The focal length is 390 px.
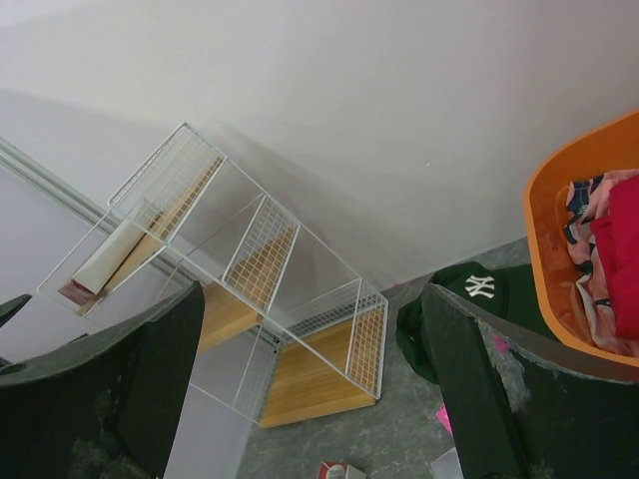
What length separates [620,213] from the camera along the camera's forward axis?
38.4 cm

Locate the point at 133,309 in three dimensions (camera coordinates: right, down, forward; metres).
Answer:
(-0.382, 0.144, 0.805)

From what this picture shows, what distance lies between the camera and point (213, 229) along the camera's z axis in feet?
2.544

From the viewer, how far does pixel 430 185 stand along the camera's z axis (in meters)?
0.595

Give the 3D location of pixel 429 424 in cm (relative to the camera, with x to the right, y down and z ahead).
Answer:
(15.2, 25.0, 52.6)

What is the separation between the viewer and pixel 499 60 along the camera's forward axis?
454mm

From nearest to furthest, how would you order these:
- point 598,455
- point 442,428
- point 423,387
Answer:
point 598,455 < point 442,428 < point 423,387

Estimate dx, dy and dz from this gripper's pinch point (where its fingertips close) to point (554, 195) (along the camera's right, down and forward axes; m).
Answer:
(0.273, -0.073, 0.294)

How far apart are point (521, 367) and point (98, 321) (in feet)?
2.726

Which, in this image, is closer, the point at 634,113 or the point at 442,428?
the point at 634,113

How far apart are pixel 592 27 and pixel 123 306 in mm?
870

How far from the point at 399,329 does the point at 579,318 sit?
0.919 feet

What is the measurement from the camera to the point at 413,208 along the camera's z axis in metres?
0.632

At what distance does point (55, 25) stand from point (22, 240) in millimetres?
389

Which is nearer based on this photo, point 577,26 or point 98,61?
point 577,26

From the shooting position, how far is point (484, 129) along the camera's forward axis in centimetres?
51.5

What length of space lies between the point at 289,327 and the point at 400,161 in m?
0.529

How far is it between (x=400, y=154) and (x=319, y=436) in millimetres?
483

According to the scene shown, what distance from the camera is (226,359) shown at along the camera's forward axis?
90.1 cm

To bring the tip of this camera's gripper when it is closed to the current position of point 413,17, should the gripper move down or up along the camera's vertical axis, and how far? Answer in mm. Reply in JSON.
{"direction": "up", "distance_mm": 277}

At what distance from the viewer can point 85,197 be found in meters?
0.804

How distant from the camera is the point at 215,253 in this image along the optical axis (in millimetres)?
829

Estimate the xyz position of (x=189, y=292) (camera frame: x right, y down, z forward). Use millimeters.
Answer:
(-45, 18, 135)

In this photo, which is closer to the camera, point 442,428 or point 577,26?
point 577,26

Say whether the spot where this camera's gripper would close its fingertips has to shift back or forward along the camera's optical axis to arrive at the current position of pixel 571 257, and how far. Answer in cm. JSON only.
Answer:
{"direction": "forward", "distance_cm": 28.7}

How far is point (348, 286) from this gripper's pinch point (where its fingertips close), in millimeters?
662

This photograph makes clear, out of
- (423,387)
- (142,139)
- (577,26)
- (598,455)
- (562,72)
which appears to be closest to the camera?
(598,455)
